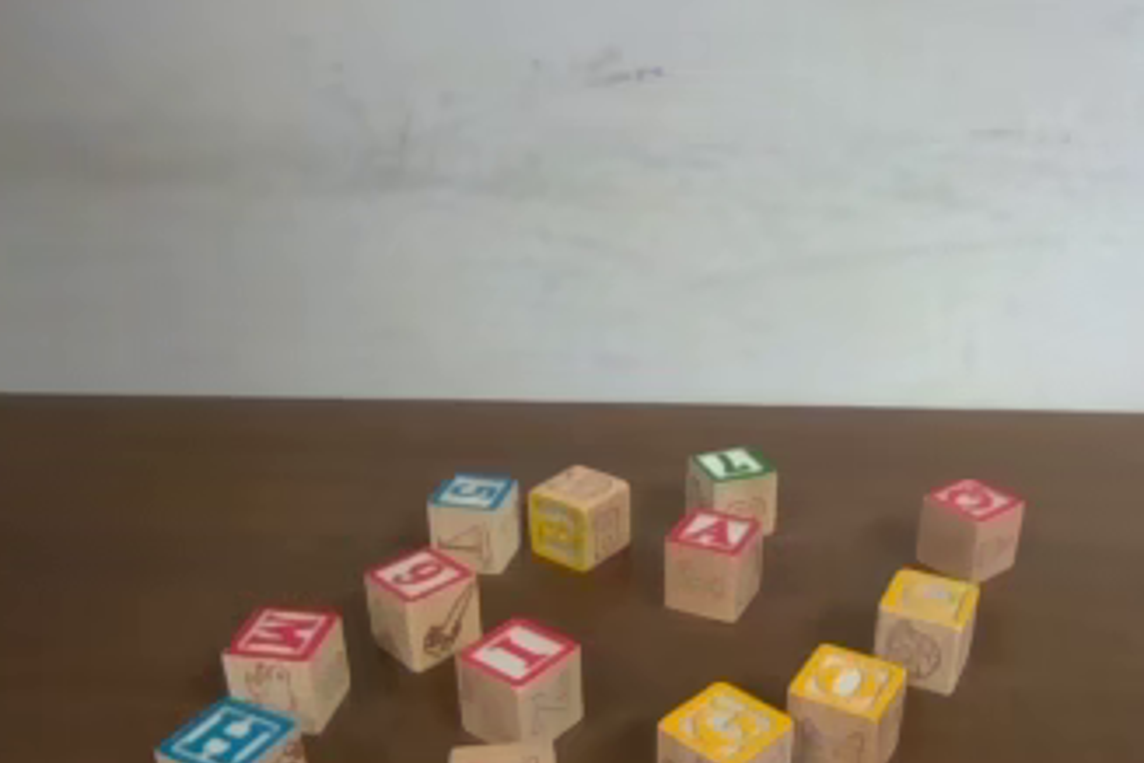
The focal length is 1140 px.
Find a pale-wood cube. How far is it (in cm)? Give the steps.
Position in the image: (425, 621)
Opposite edges: (419, 550), (428, 666)
Apparent span = sqrt((428 - 419)^2 + (666 - 550)^2) = 116 px
Real span ≈ 4.2 cm
Depth = focal length * real span / apparent span = 1140 * 4.2 / 116 = 41.3 cm
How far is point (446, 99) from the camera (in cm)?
55.0
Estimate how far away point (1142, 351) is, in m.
0.610
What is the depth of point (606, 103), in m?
0.549
